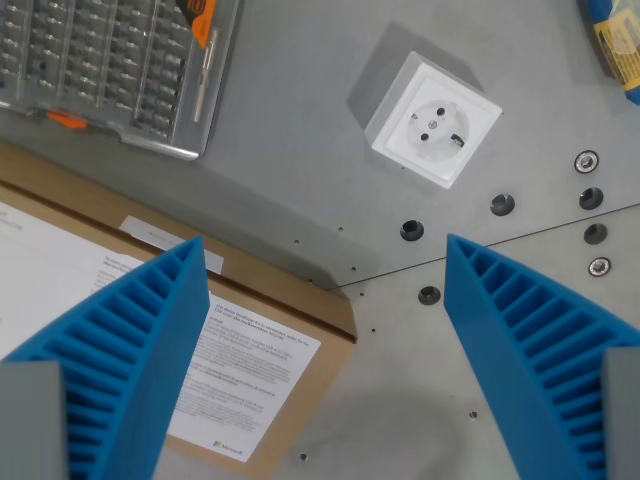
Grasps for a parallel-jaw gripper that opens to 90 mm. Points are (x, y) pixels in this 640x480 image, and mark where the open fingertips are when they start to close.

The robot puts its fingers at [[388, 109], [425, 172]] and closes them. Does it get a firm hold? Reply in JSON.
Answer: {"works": false, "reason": "too_narrow"}

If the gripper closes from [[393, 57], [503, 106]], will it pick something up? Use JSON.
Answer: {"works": true}

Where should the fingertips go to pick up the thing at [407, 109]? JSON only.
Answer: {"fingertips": [[383, 161], [486, 77]]}

